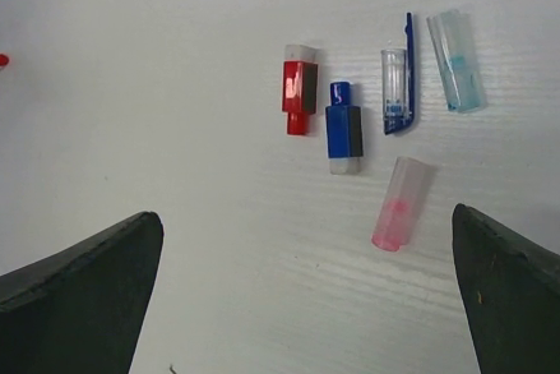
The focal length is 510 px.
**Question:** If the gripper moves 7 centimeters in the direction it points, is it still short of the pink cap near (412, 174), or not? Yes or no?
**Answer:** No

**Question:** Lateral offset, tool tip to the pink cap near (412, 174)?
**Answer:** 4.2 centimeters right

